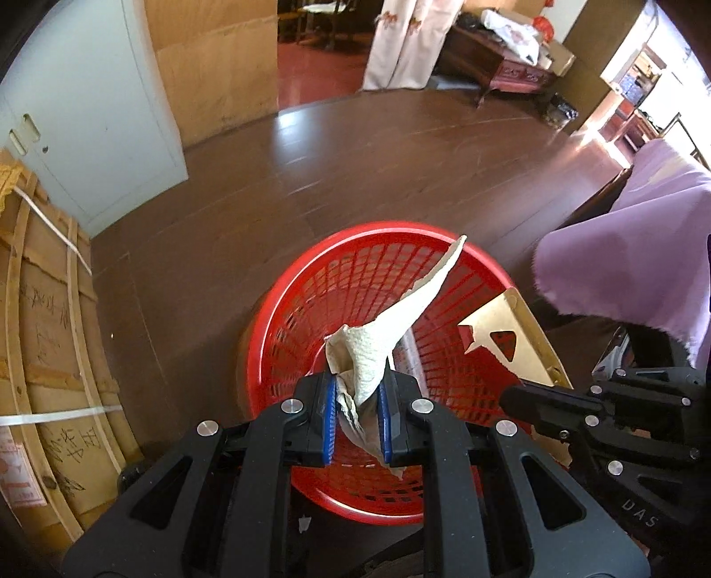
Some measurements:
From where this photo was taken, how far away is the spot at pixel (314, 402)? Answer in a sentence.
Looking through the camera, the spot at pixel (314, 402) is about 8.2cm away.

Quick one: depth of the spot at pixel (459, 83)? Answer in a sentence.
Along the camera's viewing axis, the spot at pixel (459, 83) is 136.4cm out.

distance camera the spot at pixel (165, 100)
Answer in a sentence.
Looking through the camera, the spot at pixel (165, 100) is about 68.2cm away.

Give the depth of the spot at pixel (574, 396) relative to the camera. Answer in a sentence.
The spot at pixel (574, 396) sits 8.3cm from the camera.

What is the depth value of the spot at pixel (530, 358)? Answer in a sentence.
The depth of the spot at pixel (530, 358) is 12.8cm.

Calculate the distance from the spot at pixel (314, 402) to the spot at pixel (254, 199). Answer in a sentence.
The spot at pixel (314, 402) and the spot at pixel (254, 199) sit about 87.8cm from each other.

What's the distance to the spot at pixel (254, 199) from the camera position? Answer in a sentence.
The distance between the lens and the spot at pixel (254, 199) is 83.4cm.

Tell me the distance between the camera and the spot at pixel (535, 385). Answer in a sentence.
From the viewpoint of this photo, the spot at pixel (535, 385) is 9.7cm away.

